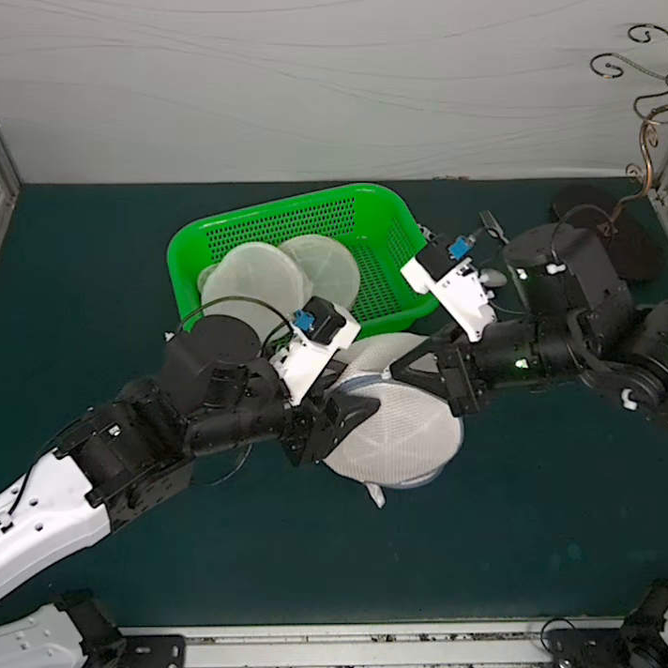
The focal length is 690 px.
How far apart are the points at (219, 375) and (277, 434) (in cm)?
11.2
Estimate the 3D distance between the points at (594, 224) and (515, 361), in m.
0.69
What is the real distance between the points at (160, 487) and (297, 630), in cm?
38.0
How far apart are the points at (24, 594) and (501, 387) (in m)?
0.40
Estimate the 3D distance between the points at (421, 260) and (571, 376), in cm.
15.4
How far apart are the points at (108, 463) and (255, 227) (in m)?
0.60
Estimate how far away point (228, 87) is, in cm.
111.3
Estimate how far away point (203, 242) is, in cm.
105.3
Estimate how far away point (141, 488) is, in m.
0.51
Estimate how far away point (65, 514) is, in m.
0.48
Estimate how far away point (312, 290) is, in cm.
103.6
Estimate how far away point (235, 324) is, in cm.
56.2
